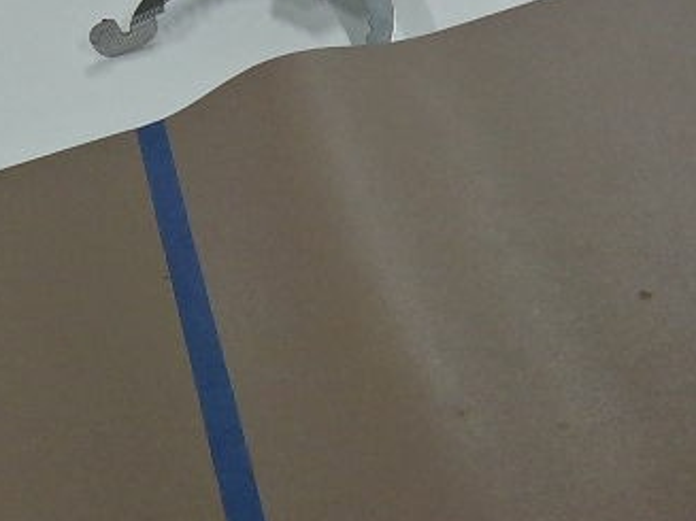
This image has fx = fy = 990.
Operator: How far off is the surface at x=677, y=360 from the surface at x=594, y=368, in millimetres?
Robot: about 21 millimetres
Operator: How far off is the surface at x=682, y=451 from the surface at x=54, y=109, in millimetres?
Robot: about 348 millimetres
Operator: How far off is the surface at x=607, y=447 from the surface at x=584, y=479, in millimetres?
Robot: about 11 millimetres
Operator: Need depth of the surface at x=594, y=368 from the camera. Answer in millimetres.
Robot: about 270 millimetres
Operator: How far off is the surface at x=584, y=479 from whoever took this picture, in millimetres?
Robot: about 255 millimetres
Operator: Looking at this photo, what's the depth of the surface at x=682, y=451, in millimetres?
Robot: about 256 millimetres
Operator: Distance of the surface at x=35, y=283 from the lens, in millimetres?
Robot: about 305 millimetres
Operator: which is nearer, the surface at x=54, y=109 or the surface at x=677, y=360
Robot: the surface at x=677, y=360
